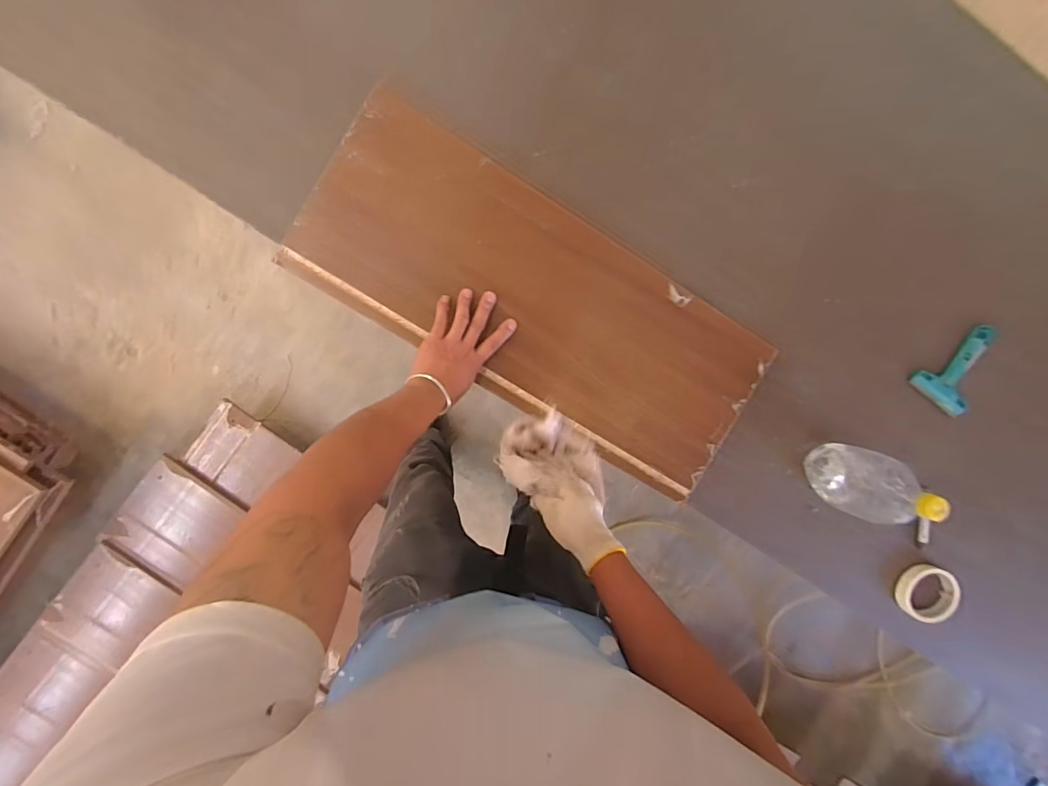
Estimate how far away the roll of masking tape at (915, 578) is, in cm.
78.1
